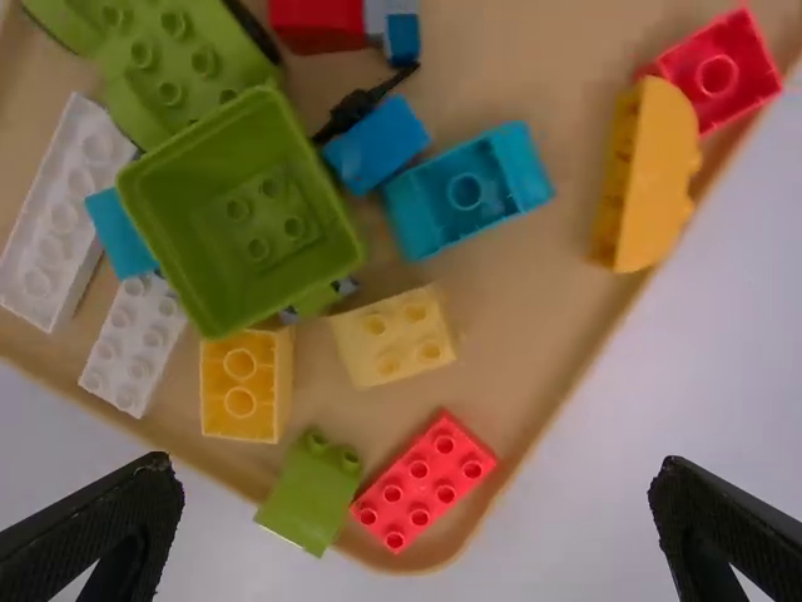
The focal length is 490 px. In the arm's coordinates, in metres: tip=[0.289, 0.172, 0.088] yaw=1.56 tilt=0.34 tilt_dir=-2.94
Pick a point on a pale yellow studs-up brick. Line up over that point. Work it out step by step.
Pale yellow studs-up brick: at (392, 337)
Spot straight below the gripper: (432, 362)
Error right in the picture ~ -0.015 m
Error up in the picture ~ 0.010 m
Picture right, in the arm's axes = (cos(yaw), sin(yaw)) = (cos(1.56), sin(1.56)) = (0.011, 1.000)
Picture up, in the arm's axes = (-sin(yaw), cos(yaw)) = (-1.000, 0.011)
Move = error right * picture right + error up * picture up = -0.015 * (0.011, 1.000) + 0.010 * (-1.000, 0.011) = (-0.010, -0.015) m
Goal = tip + move = (0.289, 0.172) + (-0.010, -0.015) = (0.279, 0.157) m
Distance to move = sqrt((-0.010)**2 + (-0.015)**2) = 0.018 m
Lined up before the move (within 0.02 m)? 0.018 < 0.02, so yes
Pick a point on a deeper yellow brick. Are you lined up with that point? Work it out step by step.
Deeper yellow brick: at (247, 383)
Spot straight below the gripper: (432, 362)
Error right in the picture ~ -0.075 m
Error up in the picture ~ -0.010 m
Picture right, in the arm's axes = (cos(yaw), sin(yaw)) = (cos(1.56), sin(1.56)) = (0.011, 1.000)
Picture up, in the arm's axes = (-sin(yaw), cos(yaw)) = (-1.000, 0.011)
Move = error right * picture right + error up * picture up = -0.075 * (0.011, 1.000) + (-0.010) * (-1.000, 0.011) = (0.009, -0.075) m
Goal = tip + move = (0.289, 0.172) + (0.009, -0.075) = (0.298, 0.097) m
Distance to move = sqrt(0.009**2 + (-0.075)**2) = 0.076 m
Lined up (within 0.02 m)? 0.076 >= 0.02, so no
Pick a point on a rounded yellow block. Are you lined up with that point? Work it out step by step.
Rounded yellow block: at (657, 176)
Spot straight below the gripper: (432, 362)
Error right in the picture ~ 0.075 m
Error up in the picture ~ 0.069 m
Picture right, in the arm's axes = (cos(yaw), sin(yaw)) = (cos(1.56), sin(1.56)) = (0.011, 1.000)
Picture up, in the arm's axes = (-sin(yaw), cos(yaw)) = (-1.000, 0.011)
Move = error right * picture right + error up * picture up = 0.075 * (0.011, 1.000) + 0.069 * (-1.000, 0.011) = (-0.068, 0.076) m
Goal = tip + move = (0.289, 0.172) + (-0.068, 0.076) = (0.221, 0.248) m
Distance to move = sqrt((-0.068)**2 + 0.076**2) = 0.102 m
Lined up (within 0.02 m)? 0.102 >= 0.02, so no
